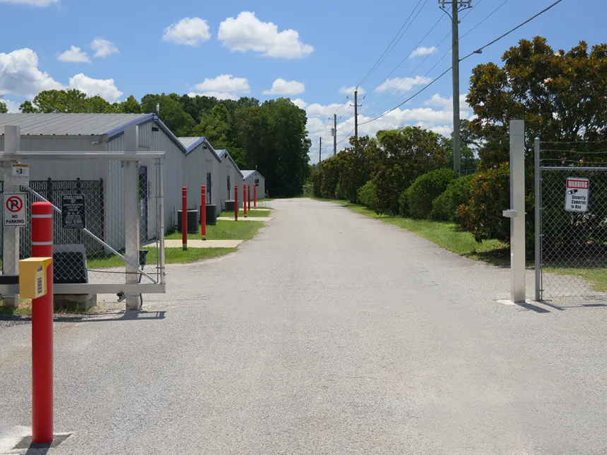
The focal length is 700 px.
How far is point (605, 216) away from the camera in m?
14.5

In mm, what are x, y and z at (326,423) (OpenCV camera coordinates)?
(160, 1378, 4920)

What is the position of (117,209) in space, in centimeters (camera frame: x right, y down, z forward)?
(-458, -44, 1734)

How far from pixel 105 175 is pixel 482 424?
13.6 m

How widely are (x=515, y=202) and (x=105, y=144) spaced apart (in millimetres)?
10145

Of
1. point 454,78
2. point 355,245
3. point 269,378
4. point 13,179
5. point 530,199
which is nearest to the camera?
point 269,378

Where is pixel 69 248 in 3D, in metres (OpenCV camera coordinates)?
(-3.19, 0.28, 9.60)

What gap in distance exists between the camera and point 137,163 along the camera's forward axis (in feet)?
31.4

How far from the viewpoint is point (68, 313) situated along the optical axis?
30.3ft

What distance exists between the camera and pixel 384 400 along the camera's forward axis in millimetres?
5436

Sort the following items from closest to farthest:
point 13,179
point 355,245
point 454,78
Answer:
point 13,179, point 355,245, point 454,78

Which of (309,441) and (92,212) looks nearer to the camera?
(309,441)

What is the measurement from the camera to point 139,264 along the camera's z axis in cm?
971

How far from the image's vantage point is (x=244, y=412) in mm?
5171

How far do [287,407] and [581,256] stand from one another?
11364 millimetres

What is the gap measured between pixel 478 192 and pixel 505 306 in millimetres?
6237

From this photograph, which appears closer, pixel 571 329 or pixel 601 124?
pixel 571 329

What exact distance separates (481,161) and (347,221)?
1586 cm

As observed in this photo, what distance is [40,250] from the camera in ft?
14.5

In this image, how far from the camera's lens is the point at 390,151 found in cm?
3684

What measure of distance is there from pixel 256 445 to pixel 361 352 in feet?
8.63

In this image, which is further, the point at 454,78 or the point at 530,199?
the point at 454,78

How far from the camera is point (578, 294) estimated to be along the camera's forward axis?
10432 mm
